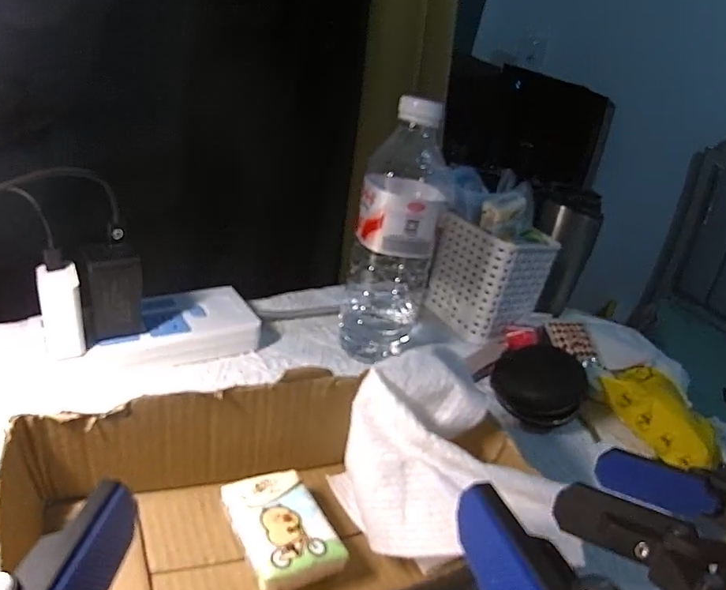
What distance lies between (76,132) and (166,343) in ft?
1.607

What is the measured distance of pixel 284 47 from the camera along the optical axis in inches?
32.55

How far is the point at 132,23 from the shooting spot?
0.602 m

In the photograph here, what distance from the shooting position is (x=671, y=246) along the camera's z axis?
70.69 inches

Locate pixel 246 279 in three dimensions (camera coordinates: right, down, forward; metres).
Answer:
(-0.246, -0.034, 1.010)

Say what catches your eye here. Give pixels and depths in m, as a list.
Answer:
- tissue pack [282, 537]: 0.214 m
- cardboard box [169, 428]: 0.234 m

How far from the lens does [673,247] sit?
1784mm

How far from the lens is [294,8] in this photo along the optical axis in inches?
31.60

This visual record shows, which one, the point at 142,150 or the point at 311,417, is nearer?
the point at 311,417

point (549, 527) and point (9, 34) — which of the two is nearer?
point (549, 527)

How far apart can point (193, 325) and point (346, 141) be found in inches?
27.80

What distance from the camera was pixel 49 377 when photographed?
29.3 centimetres

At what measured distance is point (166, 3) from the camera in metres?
0.629

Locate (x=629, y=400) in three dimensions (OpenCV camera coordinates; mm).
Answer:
(255, 88, 401)

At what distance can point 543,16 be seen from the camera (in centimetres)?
175.9

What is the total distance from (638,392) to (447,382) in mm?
261

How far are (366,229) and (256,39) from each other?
606mm

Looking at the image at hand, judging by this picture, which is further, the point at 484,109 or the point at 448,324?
the point at 484,109
